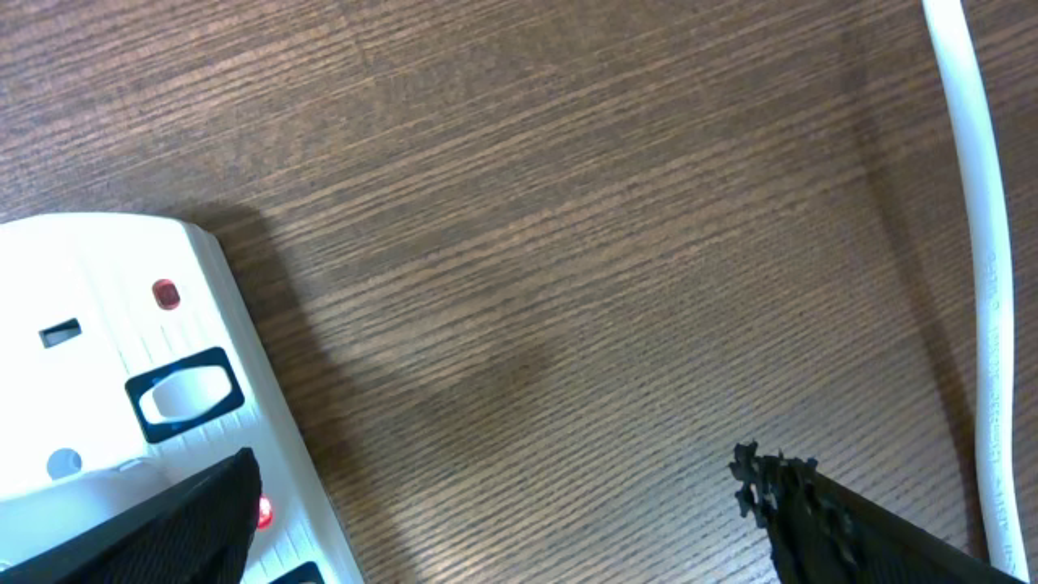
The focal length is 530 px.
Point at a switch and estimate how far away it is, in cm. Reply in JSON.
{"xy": [192, 390], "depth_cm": 11.8}
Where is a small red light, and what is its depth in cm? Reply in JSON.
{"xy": [164, 289], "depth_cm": 12.2}
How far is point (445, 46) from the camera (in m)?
0.15
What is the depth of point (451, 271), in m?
0.15
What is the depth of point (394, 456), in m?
0.14
